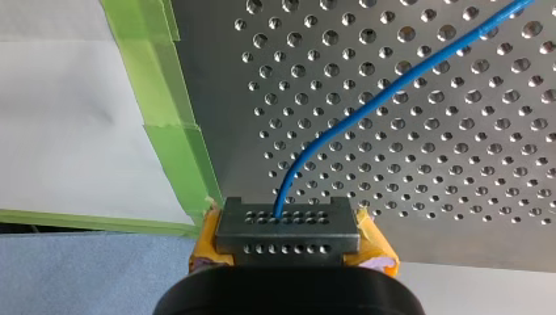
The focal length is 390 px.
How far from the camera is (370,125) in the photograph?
0.864 ft

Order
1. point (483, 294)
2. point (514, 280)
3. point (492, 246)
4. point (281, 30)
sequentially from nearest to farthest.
1. point (281, 30)
2. point (492, 246)
3. point (514, 280)
4. point (483, 294)

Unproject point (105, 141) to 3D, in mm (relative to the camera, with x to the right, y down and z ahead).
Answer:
(-142, -22, 323)

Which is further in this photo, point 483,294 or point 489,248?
point 483,294

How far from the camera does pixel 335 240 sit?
11.1cm

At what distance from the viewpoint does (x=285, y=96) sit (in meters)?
0.257

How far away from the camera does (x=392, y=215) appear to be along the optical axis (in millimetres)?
322

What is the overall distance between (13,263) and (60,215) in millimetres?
110

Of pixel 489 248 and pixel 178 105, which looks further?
pixel 489 248

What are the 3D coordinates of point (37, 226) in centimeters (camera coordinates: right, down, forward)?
(-27.7, 6.6, 45.3)

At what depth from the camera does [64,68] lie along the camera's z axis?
0.907ft

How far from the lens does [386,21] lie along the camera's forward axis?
8.31 inches

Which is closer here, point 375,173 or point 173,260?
point 375,173

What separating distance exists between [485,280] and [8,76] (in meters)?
0.432

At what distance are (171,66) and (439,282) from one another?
0.312 metres

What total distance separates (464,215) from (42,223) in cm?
43.0

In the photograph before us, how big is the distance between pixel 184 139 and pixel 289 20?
130 mm

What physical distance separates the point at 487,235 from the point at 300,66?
0.678 feet

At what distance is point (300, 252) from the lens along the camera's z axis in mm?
112

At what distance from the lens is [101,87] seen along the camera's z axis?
282 mm

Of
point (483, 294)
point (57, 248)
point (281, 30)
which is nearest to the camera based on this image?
point (281, 30)

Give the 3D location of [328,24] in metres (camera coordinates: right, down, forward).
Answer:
(0.027, -0.079, 0.218)

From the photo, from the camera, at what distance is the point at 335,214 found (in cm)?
11.8
